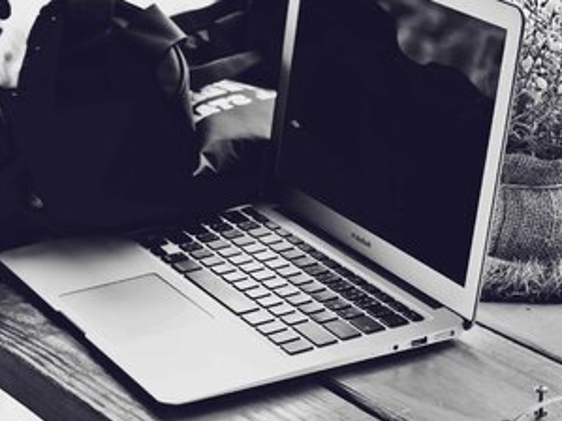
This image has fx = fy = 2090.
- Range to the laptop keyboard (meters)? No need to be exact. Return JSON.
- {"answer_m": 1.6}
